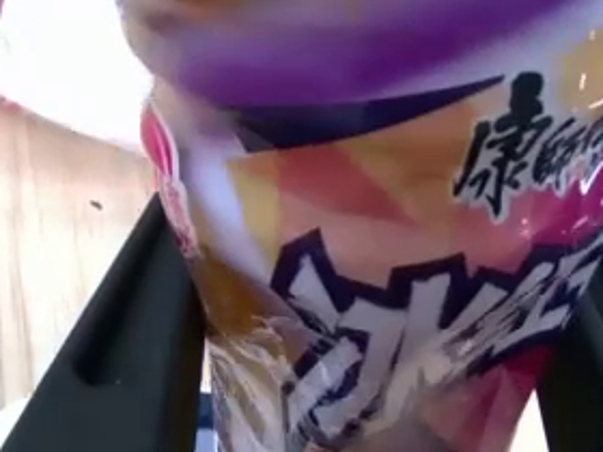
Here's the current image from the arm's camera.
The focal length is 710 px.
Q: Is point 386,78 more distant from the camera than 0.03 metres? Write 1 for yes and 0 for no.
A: 1
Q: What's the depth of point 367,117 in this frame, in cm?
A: 6.4 centimetres
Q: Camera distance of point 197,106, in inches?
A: 2.7 inches
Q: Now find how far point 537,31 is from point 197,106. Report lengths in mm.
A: 32 millimetres
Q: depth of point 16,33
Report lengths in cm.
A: 34.4 centimetres
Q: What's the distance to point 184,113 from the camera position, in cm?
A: 7.1 centimetres
